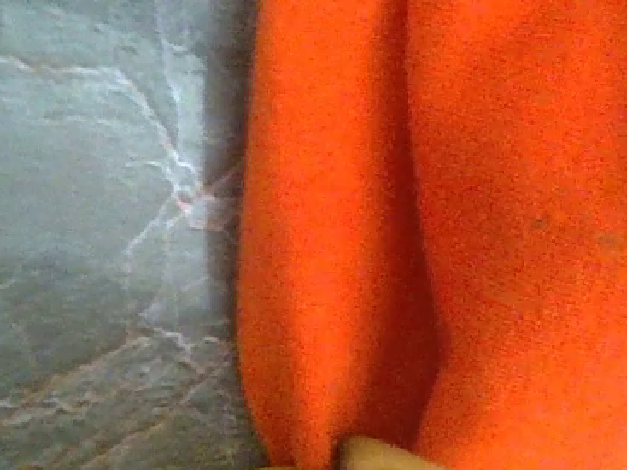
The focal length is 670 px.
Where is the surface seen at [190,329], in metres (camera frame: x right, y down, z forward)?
(-0.015, 0.011, 0.080)

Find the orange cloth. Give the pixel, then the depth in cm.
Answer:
[569, 156], 8.5 cm

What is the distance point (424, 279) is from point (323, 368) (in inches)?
0.77

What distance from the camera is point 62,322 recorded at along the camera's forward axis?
2.80 inches

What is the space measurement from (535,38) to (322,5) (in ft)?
0.091

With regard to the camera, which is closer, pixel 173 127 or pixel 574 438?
pixel 173 127

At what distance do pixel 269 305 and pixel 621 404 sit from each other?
0.175 ft

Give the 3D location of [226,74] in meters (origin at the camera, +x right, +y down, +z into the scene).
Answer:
(-0.010, -0.018, 0.077)

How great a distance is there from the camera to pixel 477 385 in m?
0.088

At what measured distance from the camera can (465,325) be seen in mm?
88

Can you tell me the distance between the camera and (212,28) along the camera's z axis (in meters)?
0.075

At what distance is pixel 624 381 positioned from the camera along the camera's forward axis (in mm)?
94

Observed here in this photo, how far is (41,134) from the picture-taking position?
66 mm

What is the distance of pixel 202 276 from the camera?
0.080 m

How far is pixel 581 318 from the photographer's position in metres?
0.089

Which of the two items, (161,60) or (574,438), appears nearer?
(161,60)
